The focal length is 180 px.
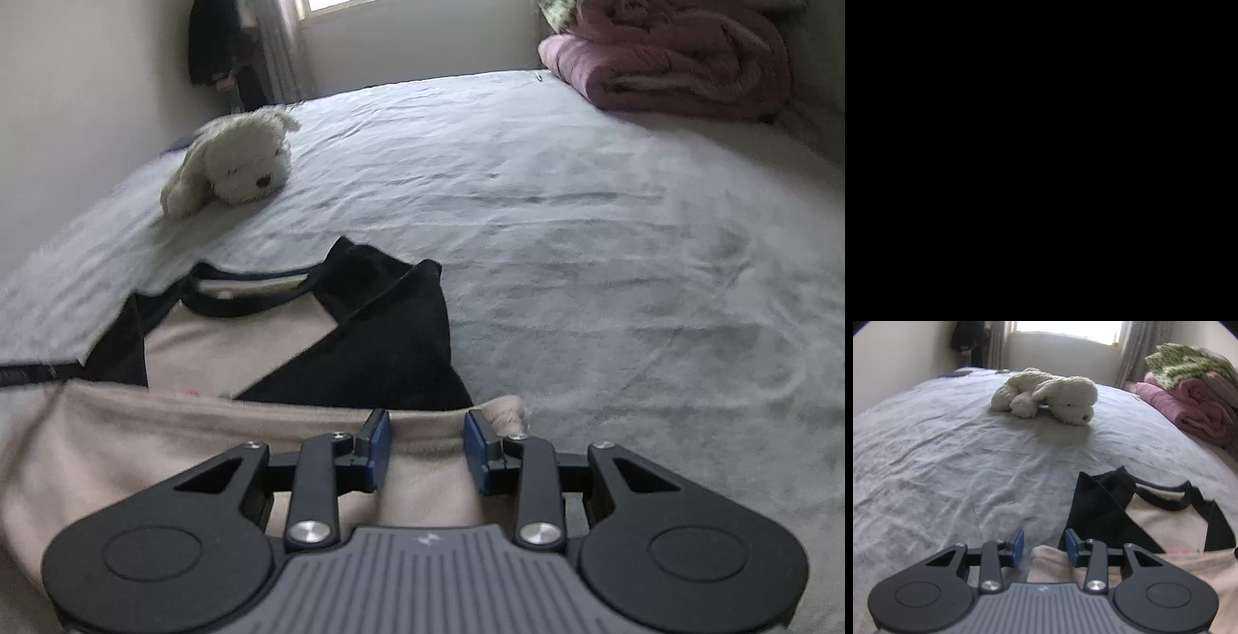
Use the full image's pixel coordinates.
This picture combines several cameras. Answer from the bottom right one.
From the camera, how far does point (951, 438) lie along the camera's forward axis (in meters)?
0.298

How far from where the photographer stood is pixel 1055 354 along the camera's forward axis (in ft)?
5.862

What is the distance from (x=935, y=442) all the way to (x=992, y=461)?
0.443 ft

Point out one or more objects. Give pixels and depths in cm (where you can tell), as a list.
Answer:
- bed (949, 455): 25.7 cm
- cream shirt (1163, 523): 20.0 cm
- green patterned cloth (1184, 361)

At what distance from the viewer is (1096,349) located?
1655 millimetres

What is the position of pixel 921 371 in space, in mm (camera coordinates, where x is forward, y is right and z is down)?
(1230, -1264, -1245)

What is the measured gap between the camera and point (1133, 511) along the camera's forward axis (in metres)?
0.207

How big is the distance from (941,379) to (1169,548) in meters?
1.386

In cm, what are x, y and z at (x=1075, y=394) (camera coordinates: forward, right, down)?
(37.0, 7.4, -22.2)

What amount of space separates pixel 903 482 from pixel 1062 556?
23.1cm

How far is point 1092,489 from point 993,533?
0.121 m

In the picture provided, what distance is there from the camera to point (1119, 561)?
0.302ft

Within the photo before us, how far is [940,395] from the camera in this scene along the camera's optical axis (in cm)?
56.5

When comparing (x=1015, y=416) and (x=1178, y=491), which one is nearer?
(x=1178, y=491)

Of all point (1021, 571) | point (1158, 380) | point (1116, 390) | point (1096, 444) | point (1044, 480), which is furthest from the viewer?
point (1116, 390)

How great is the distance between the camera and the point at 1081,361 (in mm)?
1787

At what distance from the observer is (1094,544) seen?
0.099 metres

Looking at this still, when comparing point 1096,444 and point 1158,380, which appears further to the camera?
point 1158,380
